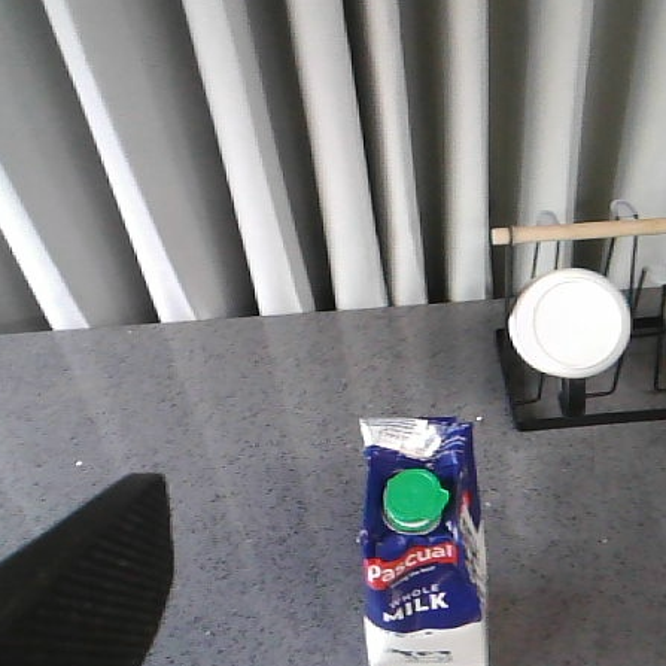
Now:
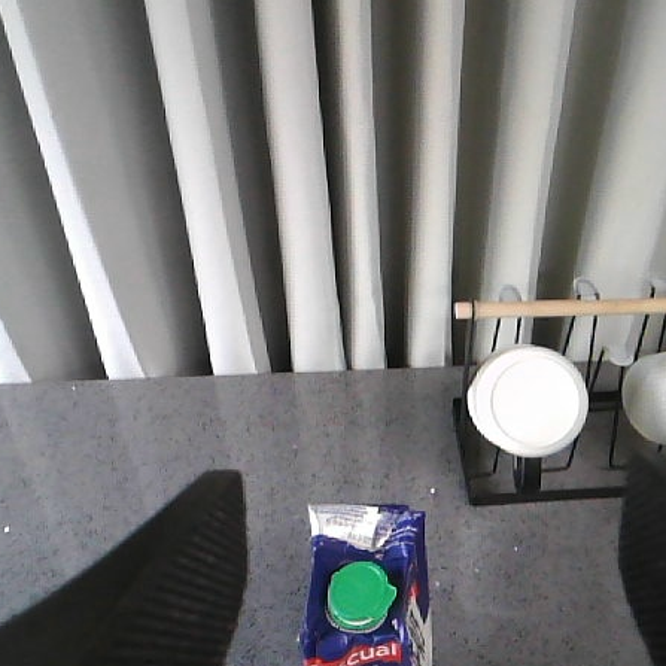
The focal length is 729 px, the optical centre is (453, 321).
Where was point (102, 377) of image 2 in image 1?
[155, 321]
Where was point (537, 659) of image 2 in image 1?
[587, 570]
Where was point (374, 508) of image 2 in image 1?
[424, 421]
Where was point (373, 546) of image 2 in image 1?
[424, 455]
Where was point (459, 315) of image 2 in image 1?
[497, 241]
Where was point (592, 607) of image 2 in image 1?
[640, 522]
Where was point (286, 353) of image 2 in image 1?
[330, 293]
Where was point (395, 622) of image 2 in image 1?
[449, 523]
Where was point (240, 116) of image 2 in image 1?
[272, 53]
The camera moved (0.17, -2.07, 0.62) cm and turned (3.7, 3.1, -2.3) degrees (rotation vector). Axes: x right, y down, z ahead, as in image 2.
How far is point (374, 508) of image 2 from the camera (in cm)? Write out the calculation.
In image 1: (424, 421)
Lens distortion: small
Corrected for the turn = (424, 421) rotated by (-3.7, -3.1, 2.3) degrees = (379, 468)
Parallax in y = 468 - 508 = -40 px
Pixels from centre = 468 - 321 = 147 px
Depth = (focal length × move down - pixels from centre × move ahead) / parallax = (729 × (-2.07) - 147 × 0.62) / (-40) = (-1509.03 - 91.14) / (-40) = -1600.17 / (-40) = 40.0 cm
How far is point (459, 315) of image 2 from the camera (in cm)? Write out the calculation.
In image 1: (497, 241)
Lens distortion: small
Corrected for the turn = (497, 241) rotated by (-3.7, -3.1, 2.3) degrees = (460, 290)
Parallax in y = 290 - 315 = -25 px
Pixels from centre = 290 - 321 = -31 px
Depth = (focal length × move down - pixels from centre × move ahead) / parallax = (729 × (-2.07) - (-31) × 0.62) / (-25) = (-1509.03 - (-19.22)) / (-25) = -1489.81 / (-25) = 59.6 cm
